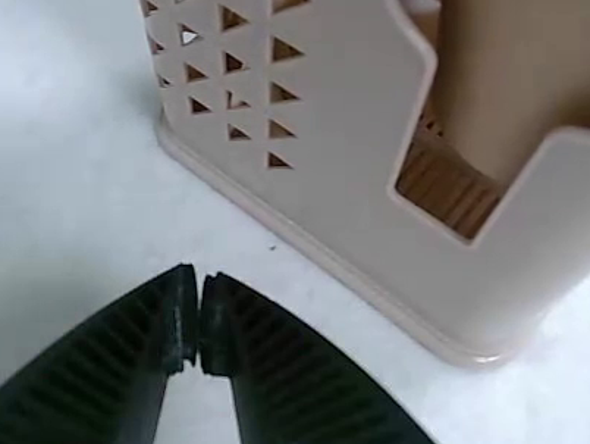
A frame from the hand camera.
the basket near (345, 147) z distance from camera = 16.4 centimetres.
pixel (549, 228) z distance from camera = 14.4 centimetres.
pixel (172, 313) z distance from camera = 12.3 centimetres.
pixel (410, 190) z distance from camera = 17.0 centimetres.
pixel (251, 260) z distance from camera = 22.0 centimetres.
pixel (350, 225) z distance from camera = 19.4 centimetres.
